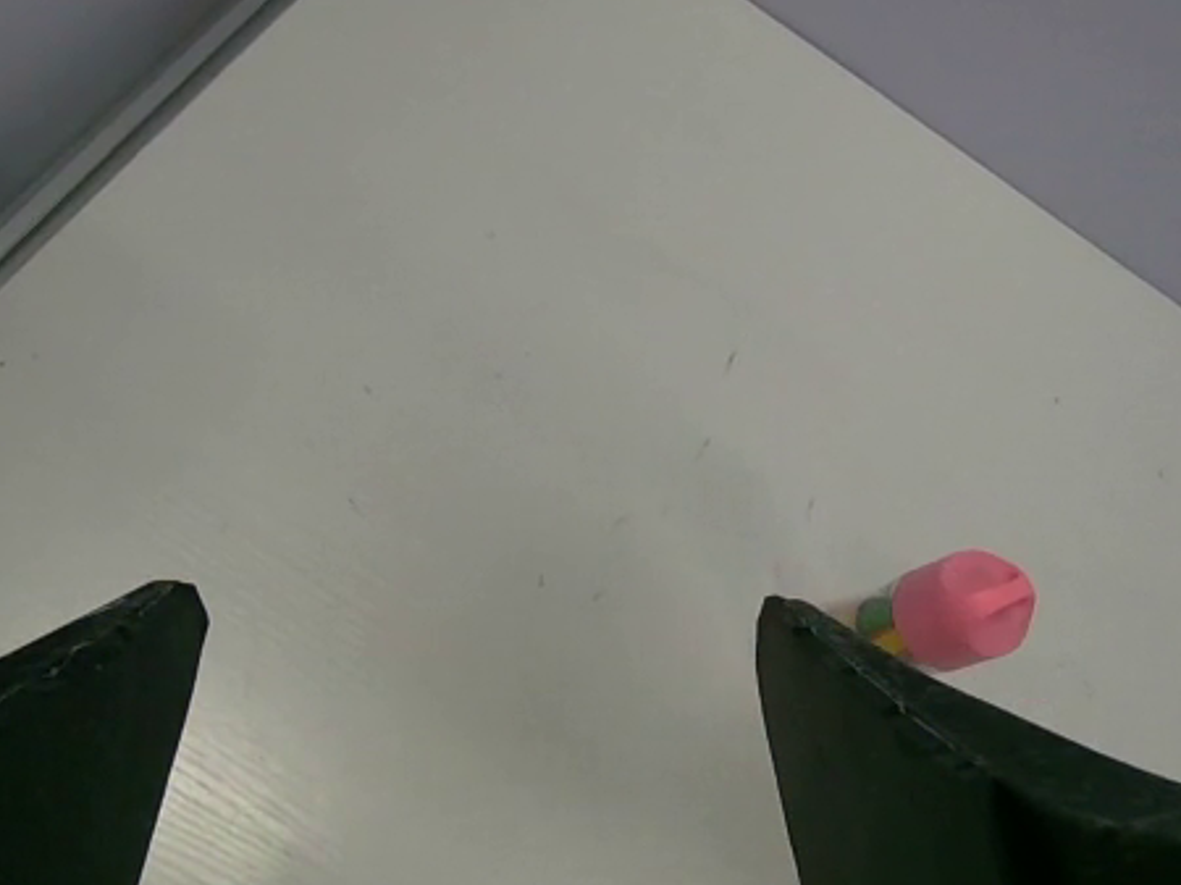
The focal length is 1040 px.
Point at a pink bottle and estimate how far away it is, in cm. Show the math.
Location: (953, 613)
Endpoints: (928, 566), (968, 663)
Apparent size = √((968 - 928)² + (663 - 566)²) = 105 px
Actual size ≈ 3.8 cm
Distance = focal length × actual size / apparent size = 1040 × 3.8 / 105 = 37.6 cm
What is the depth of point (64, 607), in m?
0.393
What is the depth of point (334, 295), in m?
0.481
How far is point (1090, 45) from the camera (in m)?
0.595
